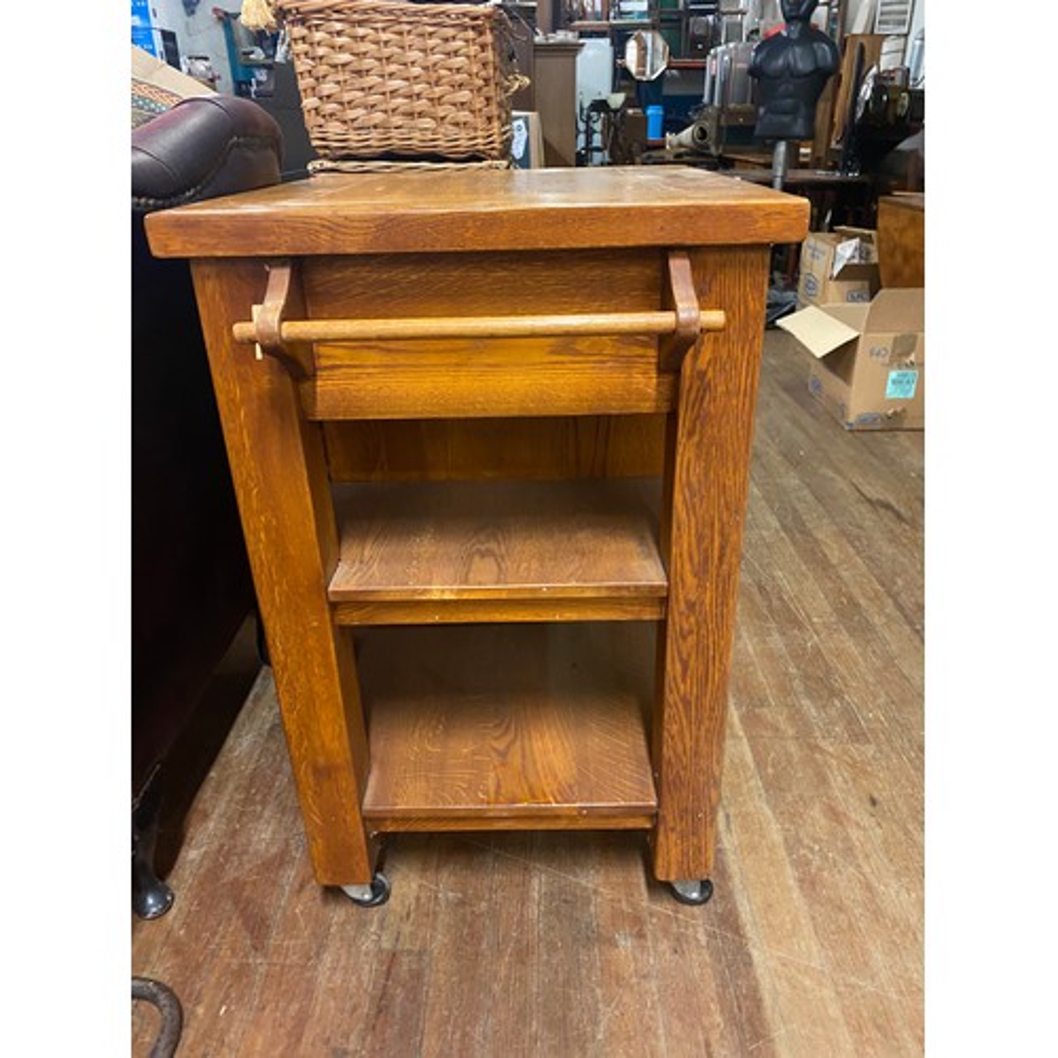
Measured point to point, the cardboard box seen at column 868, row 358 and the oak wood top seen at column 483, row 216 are 7 feet apart.
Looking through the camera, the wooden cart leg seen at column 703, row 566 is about 4 feet away.
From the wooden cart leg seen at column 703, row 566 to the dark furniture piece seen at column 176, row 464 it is 2 feet.
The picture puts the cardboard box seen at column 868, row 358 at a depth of 10 feet.
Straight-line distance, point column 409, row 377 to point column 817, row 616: 4 feet.
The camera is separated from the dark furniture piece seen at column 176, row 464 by 5 feet.
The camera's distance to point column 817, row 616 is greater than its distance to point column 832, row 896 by 2 feet.
